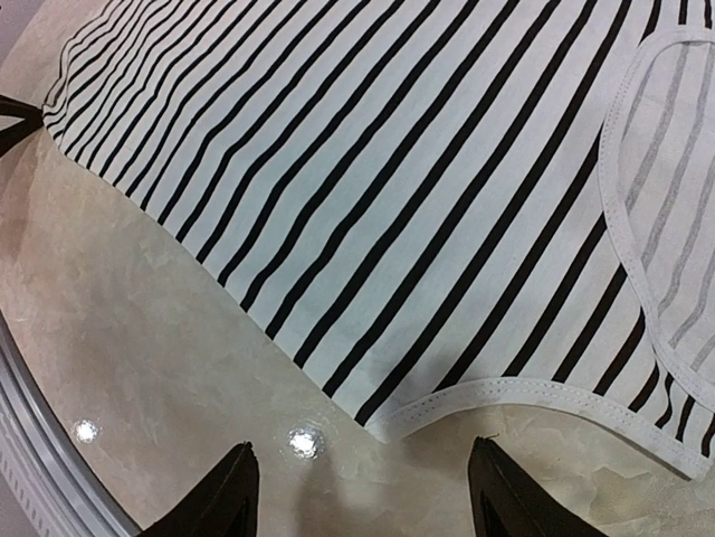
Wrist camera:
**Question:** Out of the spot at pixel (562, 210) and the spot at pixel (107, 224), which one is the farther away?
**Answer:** the spot at pixel (107, 224)

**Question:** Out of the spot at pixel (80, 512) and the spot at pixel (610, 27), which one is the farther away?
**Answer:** the spot at pixel (80, 512)

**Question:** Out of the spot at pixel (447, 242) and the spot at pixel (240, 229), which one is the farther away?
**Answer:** the spot at pixel (240, 229)

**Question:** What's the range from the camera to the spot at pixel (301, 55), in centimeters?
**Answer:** about 19 cm

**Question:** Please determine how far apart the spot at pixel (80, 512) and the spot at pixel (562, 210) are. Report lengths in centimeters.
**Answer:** about 35 cm

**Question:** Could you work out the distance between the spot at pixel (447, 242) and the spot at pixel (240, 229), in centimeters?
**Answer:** about 10 cm

